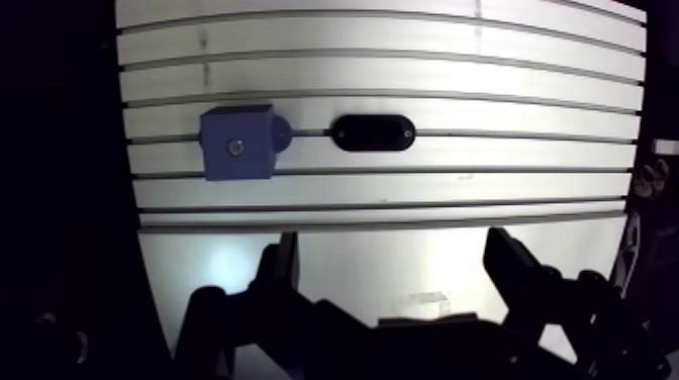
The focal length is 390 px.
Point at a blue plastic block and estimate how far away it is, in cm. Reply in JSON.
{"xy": [246, 133], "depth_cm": 40.7}
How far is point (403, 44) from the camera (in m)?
0.45
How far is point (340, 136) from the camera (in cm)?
47.2
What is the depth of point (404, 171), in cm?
50.4
